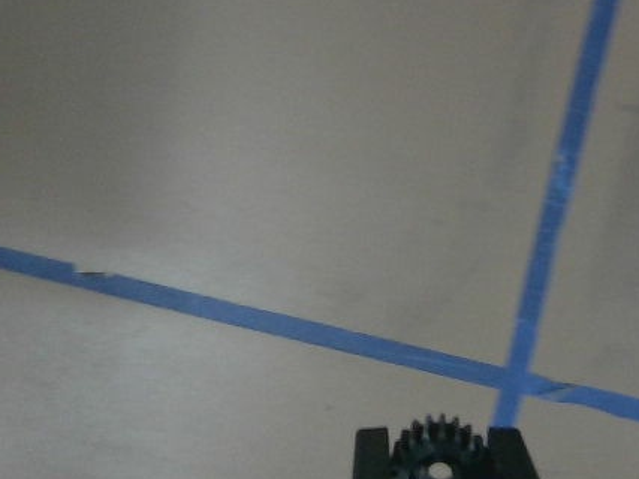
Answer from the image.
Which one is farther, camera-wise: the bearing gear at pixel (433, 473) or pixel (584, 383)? pixel (584, 383)
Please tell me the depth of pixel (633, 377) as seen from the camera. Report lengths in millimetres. 280
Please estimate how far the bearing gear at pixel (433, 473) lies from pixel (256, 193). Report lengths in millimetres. 169
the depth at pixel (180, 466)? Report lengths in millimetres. 320
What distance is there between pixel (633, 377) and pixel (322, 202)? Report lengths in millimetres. 148
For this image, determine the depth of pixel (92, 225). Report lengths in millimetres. 305
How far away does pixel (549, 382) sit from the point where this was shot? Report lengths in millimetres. 286
